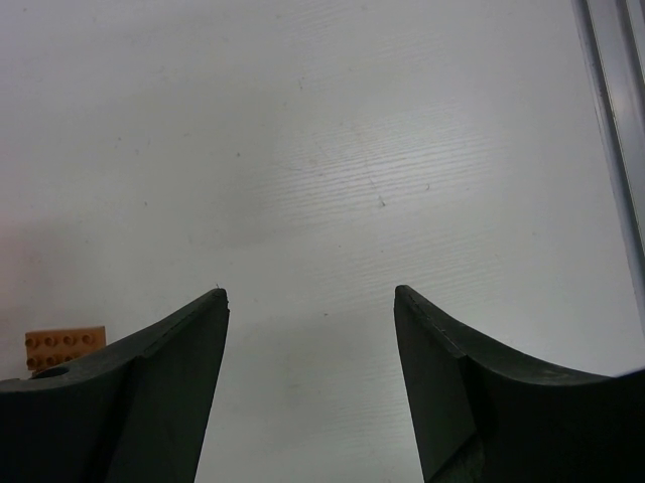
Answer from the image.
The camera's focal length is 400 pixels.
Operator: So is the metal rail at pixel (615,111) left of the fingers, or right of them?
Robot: right
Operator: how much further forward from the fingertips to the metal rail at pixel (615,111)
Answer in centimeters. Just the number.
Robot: 19.6
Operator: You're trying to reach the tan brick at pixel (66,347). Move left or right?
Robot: left
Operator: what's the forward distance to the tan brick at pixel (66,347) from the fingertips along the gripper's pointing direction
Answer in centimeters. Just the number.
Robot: 6.2
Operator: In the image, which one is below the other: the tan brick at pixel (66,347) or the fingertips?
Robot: the tan brick at pixel (66,347)
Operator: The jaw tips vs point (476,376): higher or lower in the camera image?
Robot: higher
